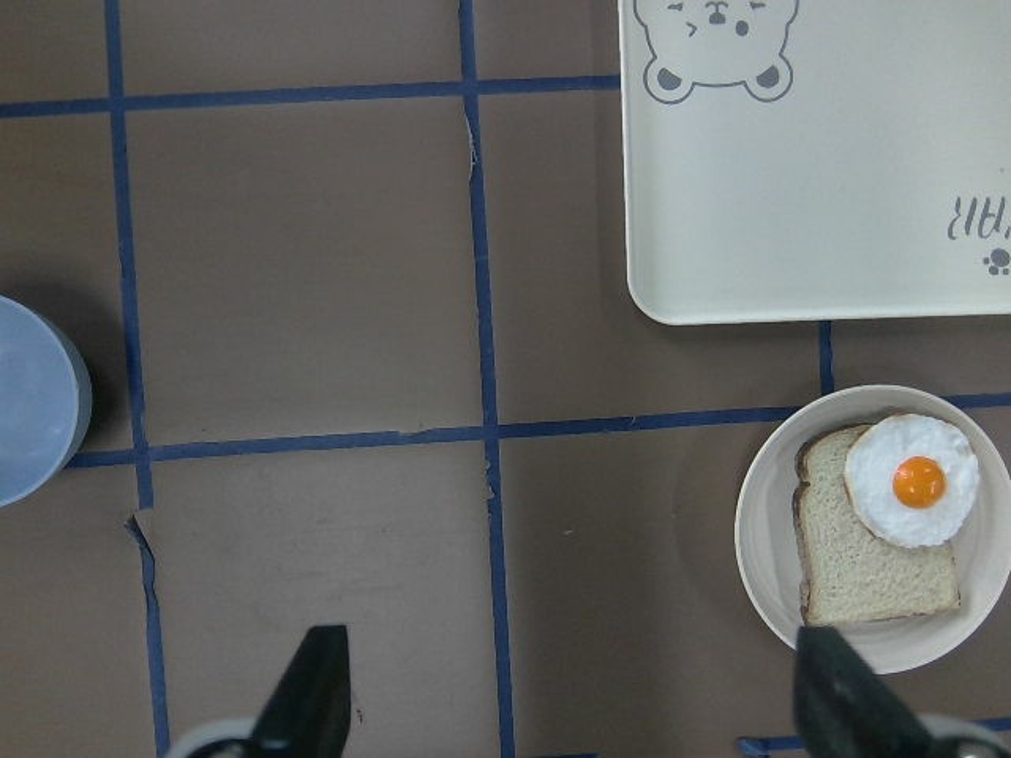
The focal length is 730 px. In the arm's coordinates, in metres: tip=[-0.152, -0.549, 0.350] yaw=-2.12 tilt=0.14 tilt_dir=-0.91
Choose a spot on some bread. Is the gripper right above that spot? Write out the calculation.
Bread: pixel (861, 577)
Going straight down, the gripper lands at: (508, 470)
Error right in the image ≈ 0.242 m
Error up in the image ≈ -0.078 m
Image right, in the arm's axes = (cos(yaw), sin(yaw)) = (cos(-2.12), sin(-2.12)) = (-0.522, -0.853)
Image up, in the arm's axes = (-sin(yaw), cos(yaw)) = (0.853, -0.522)
Move = error right × image right + error up × image up = 0.242 × (-0.522, -0.853) + (-0.078) × (0.853, -0.522) = (-0.193, -0.166) m
Target = tip + move = (-0.152, -0.549) + (-0.193, -0.166) = (-0.345, -0.715) m
Distance to move = √((-0.193)² + (-0.166)²) = 0.255 m
Lined up (within 0.02 m)? 0.255 ≥ 0.02, so no
